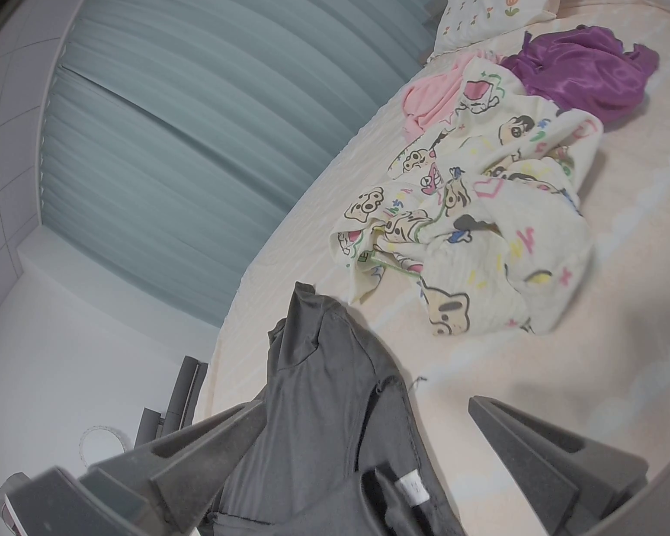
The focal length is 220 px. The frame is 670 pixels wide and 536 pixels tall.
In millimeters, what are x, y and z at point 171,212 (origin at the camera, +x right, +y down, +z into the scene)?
(-1347, -474, 1631)

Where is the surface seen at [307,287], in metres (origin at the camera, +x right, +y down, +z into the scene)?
(-0.048, 0.033, 0.390)

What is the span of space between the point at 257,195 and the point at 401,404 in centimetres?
166.4

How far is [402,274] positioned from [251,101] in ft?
4.952

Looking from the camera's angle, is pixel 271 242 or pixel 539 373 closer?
pixel 539 373

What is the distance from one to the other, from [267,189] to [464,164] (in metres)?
1.568

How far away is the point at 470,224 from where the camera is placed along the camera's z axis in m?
0.124

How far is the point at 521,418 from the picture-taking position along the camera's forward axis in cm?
5.0

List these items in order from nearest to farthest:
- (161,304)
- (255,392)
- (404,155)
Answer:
(404,155), (255,392), (161,304)

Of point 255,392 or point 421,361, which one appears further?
point 255,392

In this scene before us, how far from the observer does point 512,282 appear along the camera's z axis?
87 mm

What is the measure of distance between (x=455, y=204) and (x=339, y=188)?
0.512 metres

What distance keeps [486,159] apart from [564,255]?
101 mm

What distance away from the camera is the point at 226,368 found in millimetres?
682

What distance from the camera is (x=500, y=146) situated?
139mm

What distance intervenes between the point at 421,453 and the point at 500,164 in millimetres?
202

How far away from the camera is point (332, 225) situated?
1.639 ft

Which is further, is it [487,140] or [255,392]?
[255,392]

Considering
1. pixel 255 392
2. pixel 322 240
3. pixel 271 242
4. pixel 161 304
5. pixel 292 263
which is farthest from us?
pixel 161 304

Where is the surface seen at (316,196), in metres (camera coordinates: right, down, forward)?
(-0.071, -0.270, 0.843)

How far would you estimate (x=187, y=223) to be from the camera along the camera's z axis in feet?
5.593

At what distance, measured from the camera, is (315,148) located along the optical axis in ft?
4.460

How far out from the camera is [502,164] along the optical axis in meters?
0.122
